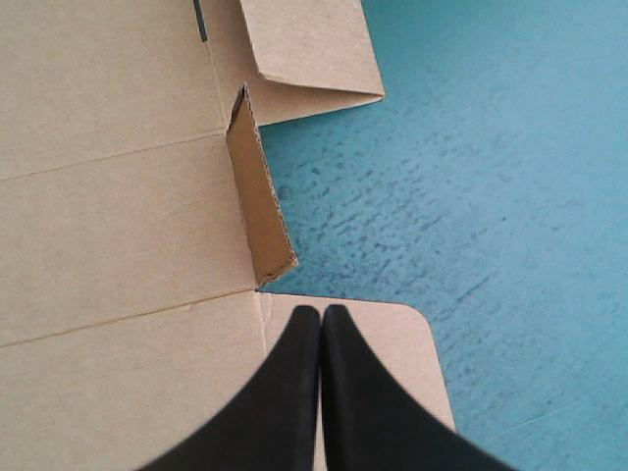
The camera is separated from point (x=50, y=64) by 12.1 in.
The camera is separated from point (x=399, y=97) by 12.4 in.
The camera is separated from point (x=378, y=406) by 3.0 in.
The camera is separated from point (x=417, y=224) by 12.0 in.
The camera is separated from point (x=108, y=418) by 11.0 in.
